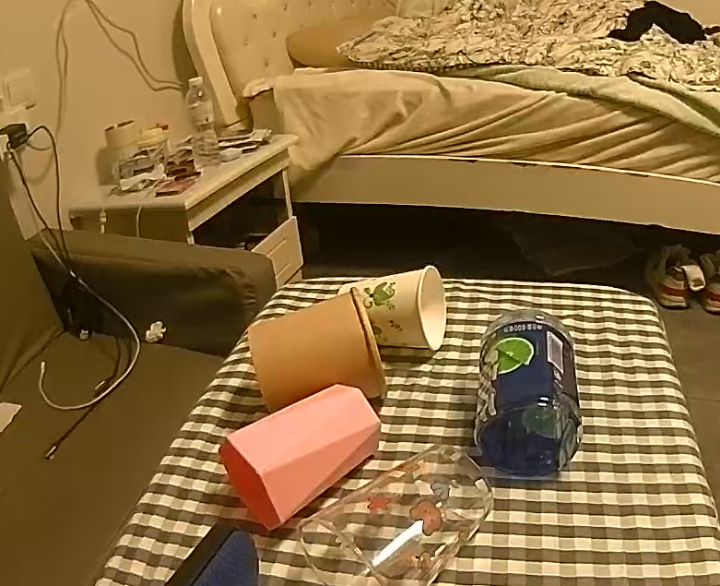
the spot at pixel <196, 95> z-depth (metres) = 1.20
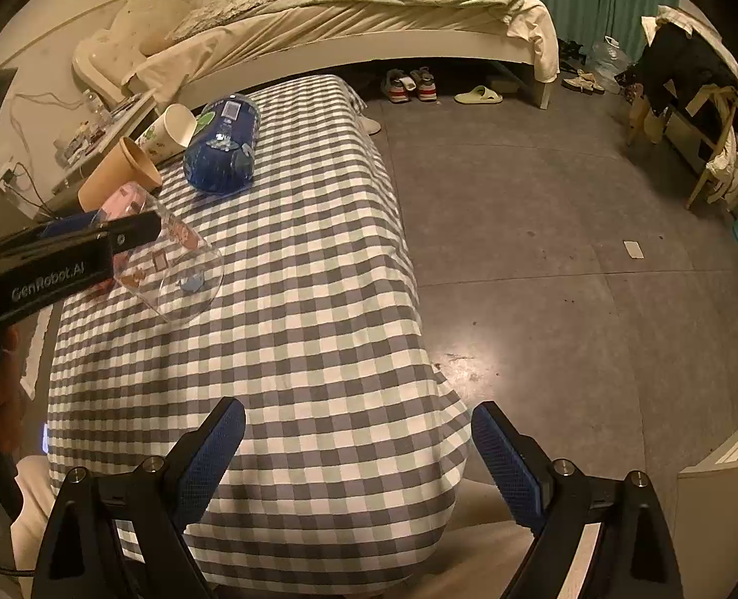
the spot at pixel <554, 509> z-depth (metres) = 0.05
